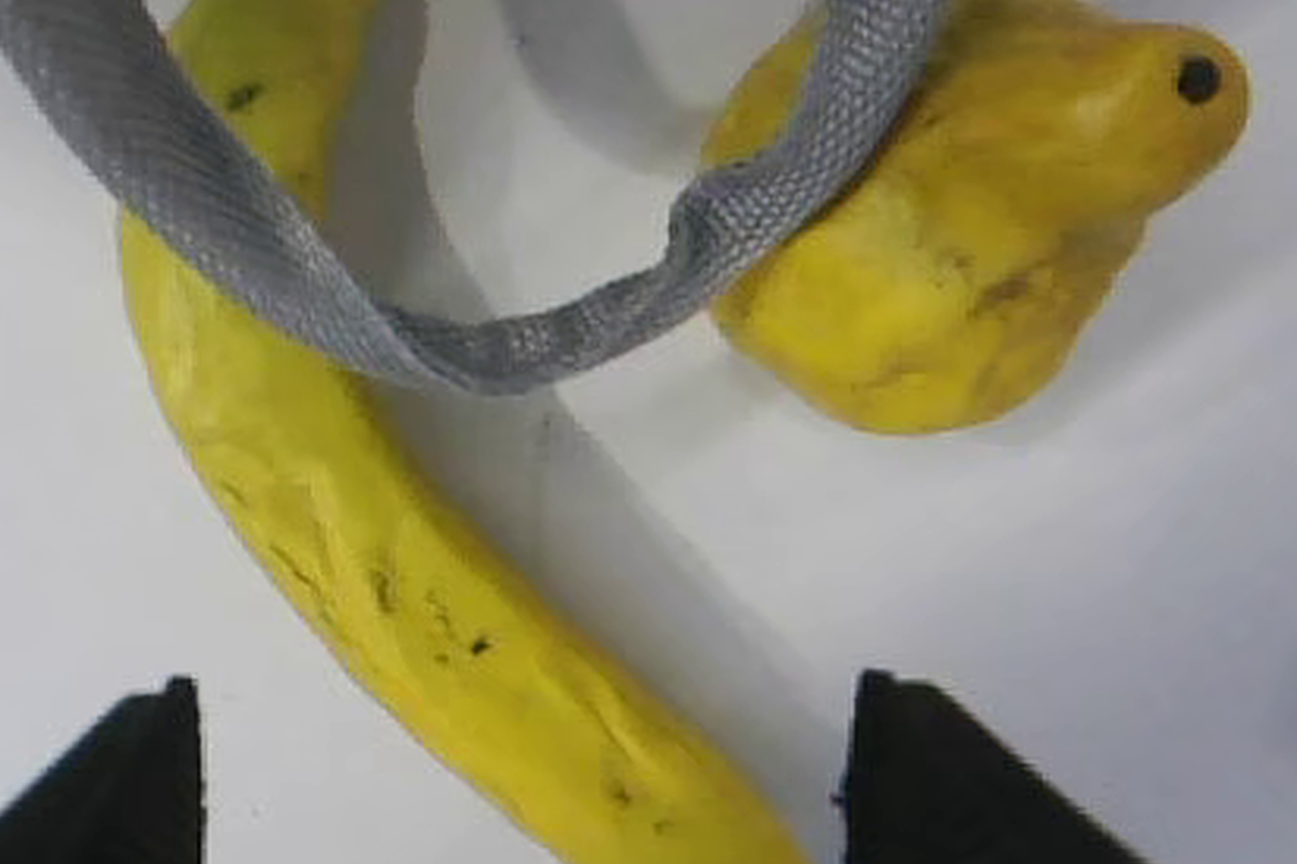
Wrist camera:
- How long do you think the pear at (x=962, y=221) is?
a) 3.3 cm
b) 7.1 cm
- b
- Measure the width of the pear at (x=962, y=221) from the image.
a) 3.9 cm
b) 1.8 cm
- a
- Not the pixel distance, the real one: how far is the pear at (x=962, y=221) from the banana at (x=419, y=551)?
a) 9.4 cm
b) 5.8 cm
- a
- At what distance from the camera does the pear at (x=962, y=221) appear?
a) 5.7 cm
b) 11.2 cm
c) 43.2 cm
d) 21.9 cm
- d
